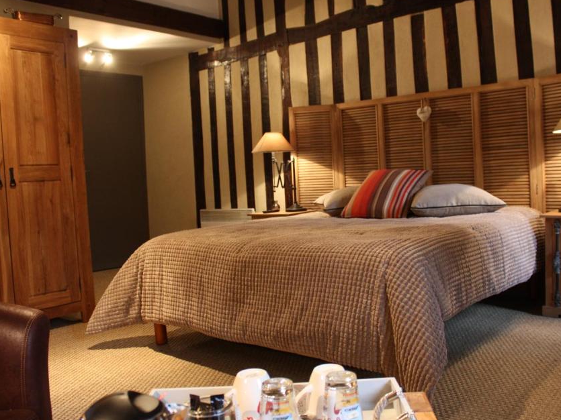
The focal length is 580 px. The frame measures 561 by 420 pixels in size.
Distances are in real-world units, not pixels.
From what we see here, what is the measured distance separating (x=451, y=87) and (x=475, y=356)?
2.24 meters

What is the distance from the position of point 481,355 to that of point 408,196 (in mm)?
1365

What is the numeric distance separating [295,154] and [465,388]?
10.0ft

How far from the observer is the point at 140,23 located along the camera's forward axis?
493cm

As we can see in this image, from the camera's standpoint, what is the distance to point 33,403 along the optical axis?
151 cm

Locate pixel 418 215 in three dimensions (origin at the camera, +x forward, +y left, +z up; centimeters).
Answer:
(381, -91, -4)

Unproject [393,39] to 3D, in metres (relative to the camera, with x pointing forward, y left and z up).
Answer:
(4.52, -0.89, 1.34)

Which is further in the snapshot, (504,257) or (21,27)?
(21,27)

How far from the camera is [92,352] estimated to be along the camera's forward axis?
3.20 metres

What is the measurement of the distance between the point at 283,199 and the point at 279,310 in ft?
9.82

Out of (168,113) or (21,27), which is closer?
(21,27)

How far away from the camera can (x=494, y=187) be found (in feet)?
13.2

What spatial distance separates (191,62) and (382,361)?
4618 mm

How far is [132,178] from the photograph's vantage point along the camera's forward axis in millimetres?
6404

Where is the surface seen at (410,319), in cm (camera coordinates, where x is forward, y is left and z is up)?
(204, -46, -39)

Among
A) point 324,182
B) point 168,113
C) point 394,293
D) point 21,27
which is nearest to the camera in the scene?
point 394,293

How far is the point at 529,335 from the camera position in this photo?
3044 mm

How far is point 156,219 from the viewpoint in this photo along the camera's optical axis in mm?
6529

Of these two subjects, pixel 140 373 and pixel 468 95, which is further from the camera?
pixel 468 95

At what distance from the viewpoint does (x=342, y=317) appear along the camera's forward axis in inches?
87.7

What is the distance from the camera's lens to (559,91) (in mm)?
3682

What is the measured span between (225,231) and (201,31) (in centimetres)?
296

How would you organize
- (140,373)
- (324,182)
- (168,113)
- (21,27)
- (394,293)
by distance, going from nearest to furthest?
1. (394,293)
2. (140,373)
3. (21,27)
4. (324,182)
5. (168,113)
